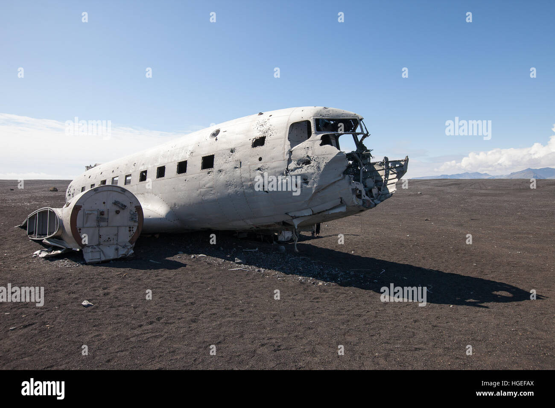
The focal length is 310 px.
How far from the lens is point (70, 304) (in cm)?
793

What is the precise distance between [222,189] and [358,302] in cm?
628

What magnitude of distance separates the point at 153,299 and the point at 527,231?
25880 mm

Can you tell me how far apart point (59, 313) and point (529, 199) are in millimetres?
51206

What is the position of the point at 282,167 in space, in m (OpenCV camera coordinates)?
(0.17, -1.22, 10.51)

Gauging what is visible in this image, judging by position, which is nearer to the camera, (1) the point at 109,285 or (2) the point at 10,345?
(2) the point at 10,345

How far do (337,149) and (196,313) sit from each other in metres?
6.56

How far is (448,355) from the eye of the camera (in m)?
6.34

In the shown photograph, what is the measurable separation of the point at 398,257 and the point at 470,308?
6184 millimetres

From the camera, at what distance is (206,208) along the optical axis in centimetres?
1245

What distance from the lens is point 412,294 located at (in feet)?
33.3

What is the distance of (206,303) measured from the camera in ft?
28.4

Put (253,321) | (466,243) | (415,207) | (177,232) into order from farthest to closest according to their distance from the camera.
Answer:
(415,207) → (466,243) → (177,232) → (253,321)

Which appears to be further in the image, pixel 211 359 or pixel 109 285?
pixel 109 285

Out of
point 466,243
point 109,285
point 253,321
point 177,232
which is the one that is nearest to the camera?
point 253,321

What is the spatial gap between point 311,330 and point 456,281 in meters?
7.33

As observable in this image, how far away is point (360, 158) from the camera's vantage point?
35.3 feet

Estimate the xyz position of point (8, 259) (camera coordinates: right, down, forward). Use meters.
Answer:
(-10.00, 2.07, 11.52)

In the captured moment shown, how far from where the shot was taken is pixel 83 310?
7.71 m

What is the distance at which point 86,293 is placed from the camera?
871 cm

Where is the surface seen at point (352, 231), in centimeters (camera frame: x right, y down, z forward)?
(548, 203, 2250)

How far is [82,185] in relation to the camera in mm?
20062

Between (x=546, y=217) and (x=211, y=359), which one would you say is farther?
(x=546, y=217)
